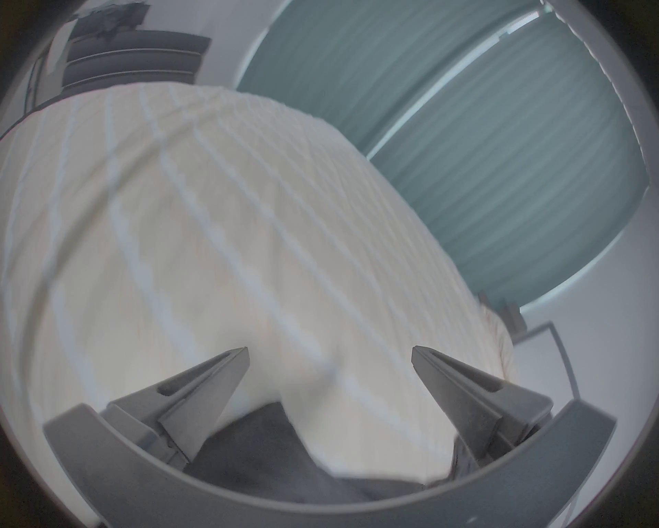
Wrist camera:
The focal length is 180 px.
The depth of the spot at (227, 382) is 71 mm.
The depth of the spot at (359, 282) is 261 mm.
The depth of the spot at (384, 417) is 161 mm.
The depth of the spot at (333, 418) is 133 mm.
